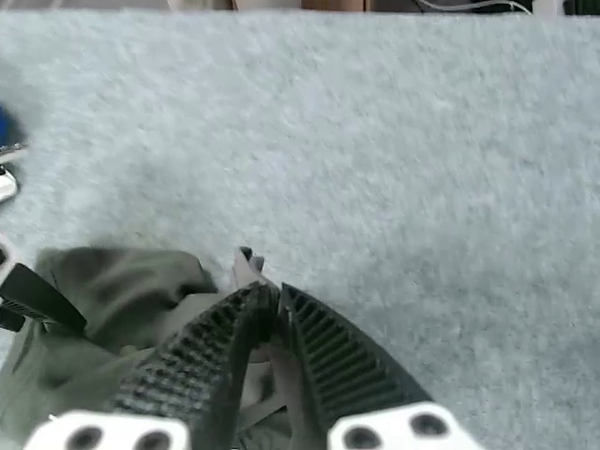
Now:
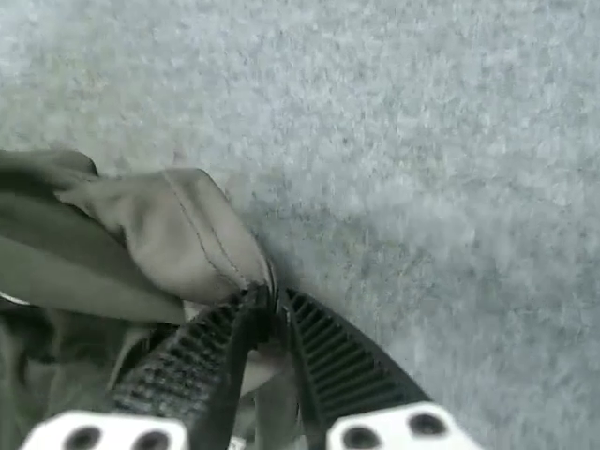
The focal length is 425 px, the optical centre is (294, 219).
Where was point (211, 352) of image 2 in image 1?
on the gripper
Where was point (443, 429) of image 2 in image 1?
on the gripper
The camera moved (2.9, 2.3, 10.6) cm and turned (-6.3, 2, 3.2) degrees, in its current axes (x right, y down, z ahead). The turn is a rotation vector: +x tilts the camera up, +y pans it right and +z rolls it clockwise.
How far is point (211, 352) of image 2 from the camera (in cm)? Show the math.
Match in image 1: it moves with the camera, so can't triangulate
Depth by eye ≈ 9.6 cm
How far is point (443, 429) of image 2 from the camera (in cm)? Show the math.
Match in image 1: it moves with the camera, so can't triangulate
Depth by eye ≈ 7.5 cm
